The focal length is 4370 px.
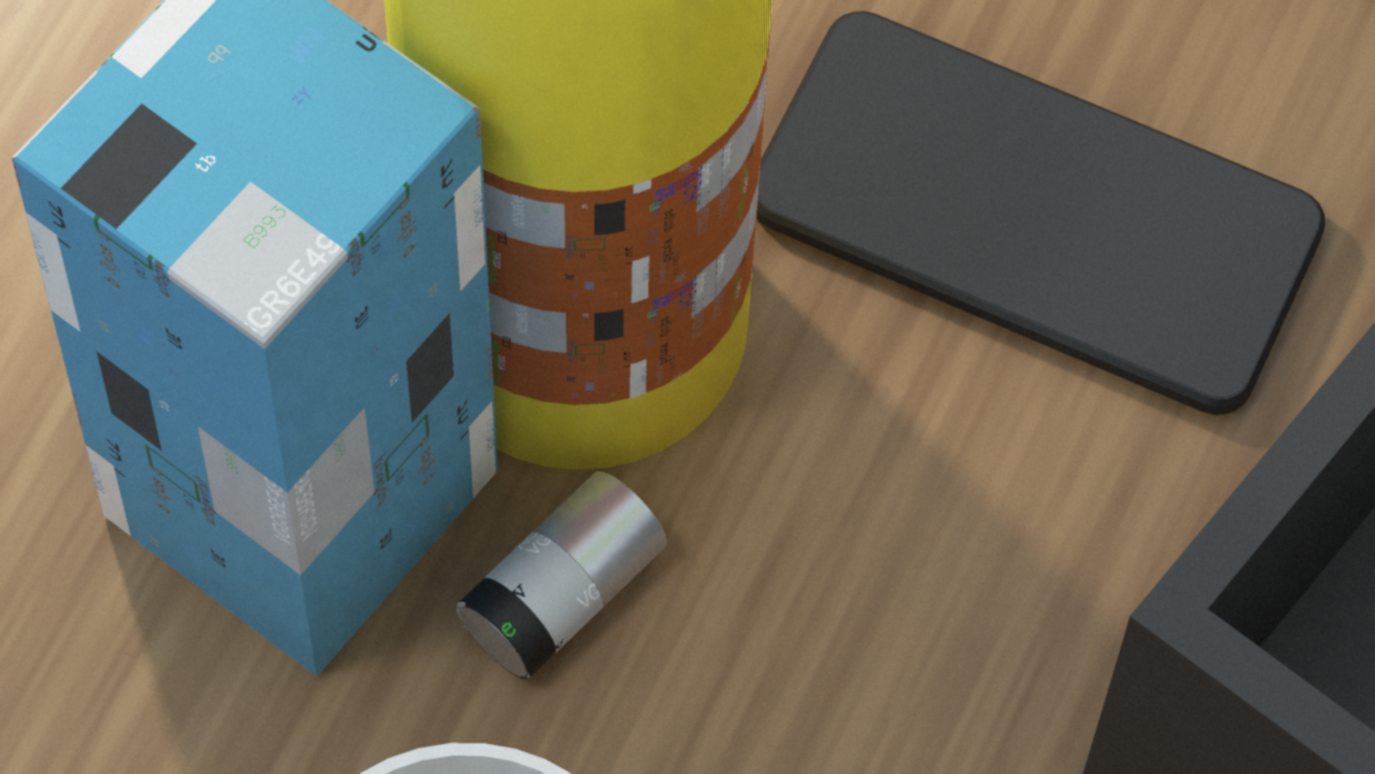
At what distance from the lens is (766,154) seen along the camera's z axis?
1.16 meters

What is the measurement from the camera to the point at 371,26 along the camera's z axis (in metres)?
1.18

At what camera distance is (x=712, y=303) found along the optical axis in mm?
1070

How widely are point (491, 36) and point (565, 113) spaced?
31mm

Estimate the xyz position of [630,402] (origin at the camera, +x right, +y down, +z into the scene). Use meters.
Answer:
(-0.014, 0.004, 1.092)

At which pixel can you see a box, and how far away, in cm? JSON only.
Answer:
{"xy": [271, 304], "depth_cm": 92.5}

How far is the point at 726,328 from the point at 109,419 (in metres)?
0.16

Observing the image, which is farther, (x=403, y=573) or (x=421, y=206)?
(x=403, y=573)

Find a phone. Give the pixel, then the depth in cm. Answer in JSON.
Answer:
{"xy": [1039, 211], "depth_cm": 115.0}

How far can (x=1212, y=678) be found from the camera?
3.204ft

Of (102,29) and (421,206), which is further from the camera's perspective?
(102,29)

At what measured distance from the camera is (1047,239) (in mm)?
1147

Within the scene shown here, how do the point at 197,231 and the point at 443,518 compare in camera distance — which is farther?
the point at 443,518

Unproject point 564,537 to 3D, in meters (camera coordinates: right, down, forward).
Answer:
(-0.031, 0.038, 1.089)

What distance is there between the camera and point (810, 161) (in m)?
1.16

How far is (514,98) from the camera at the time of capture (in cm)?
95.0

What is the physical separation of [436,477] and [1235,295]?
8.58 inches

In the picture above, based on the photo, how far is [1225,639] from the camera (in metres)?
0.98

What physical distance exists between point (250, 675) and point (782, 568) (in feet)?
0.45
